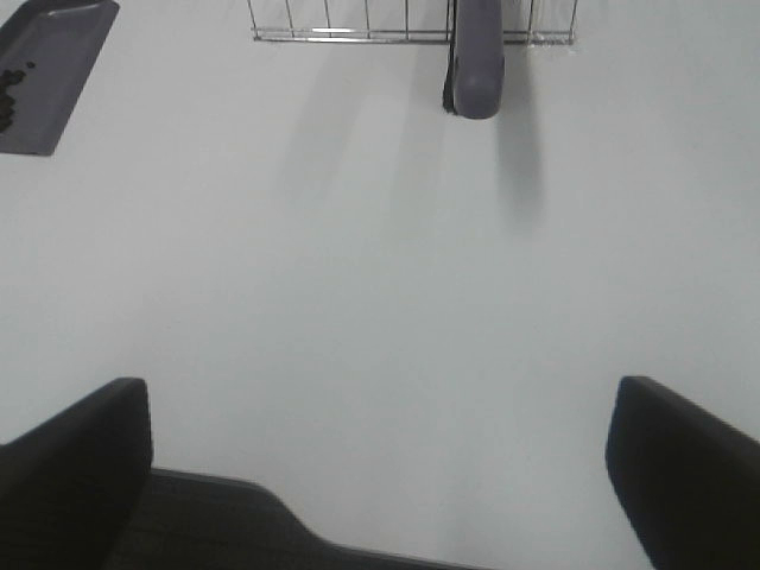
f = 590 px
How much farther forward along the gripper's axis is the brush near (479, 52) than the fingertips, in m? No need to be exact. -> around 0.23 m
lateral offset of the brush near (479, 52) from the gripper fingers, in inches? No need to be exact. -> right 2 in
